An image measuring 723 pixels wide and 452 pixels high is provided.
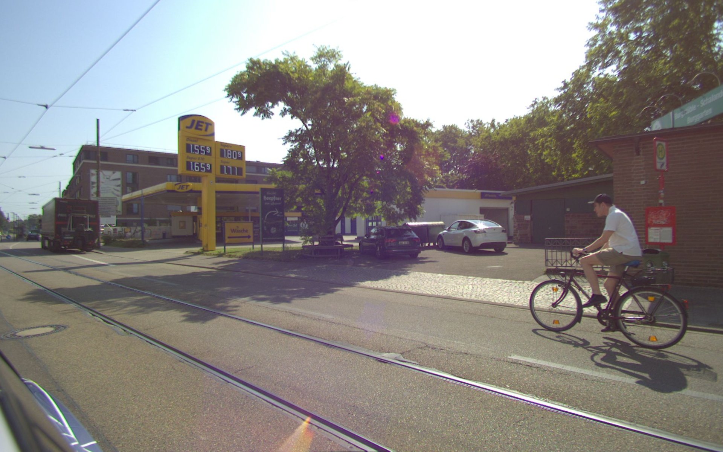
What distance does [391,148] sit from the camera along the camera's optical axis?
1979cm

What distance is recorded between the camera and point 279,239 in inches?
731

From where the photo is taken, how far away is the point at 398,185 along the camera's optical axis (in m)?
14.5

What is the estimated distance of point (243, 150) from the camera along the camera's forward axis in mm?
24264

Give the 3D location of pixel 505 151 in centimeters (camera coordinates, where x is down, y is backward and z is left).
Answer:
(-949, -5017, -2003)

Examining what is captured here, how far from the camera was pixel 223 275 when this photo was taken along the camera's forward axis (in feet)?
42.5

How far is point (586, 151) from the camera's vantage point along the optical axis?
26.7m

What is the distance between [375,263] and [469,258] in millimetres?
4096

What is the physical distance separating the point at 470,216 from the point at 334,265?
2039cm

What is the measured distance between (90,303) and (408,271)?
871 centimetres

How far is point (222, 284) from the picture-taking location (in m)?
10.4

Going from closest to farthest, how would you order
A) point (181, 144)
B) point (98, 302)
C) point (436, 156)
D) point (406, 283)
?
1. point (98, 302)
2. point (406, 283)
3. point (436, 156)
4. point (181, 144)

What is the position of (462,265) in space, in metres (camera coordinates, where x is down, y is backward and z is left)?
(1.42, -13.39, -3.81)

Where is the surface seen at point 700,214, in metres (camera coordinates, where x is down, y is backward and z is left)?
(-0.21, -8.13, -7.46)

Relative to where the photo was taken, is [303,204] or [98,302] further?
[303,204]

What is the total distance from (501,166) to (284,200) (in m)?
30.8

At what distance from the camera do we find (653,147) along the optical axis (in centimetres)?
864

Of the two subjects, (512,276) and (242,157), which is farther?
(242,157)

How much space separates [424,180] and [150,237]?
50461mm

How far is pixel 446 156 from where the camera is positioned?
19597mm

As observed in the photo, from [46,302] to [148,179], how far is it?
78.5 meters

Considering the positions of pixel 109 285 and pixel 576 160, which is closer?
pixel 109 285

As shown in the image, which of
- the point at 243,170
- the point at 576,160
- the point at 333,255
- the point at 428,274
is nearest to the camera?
the point at 428,274
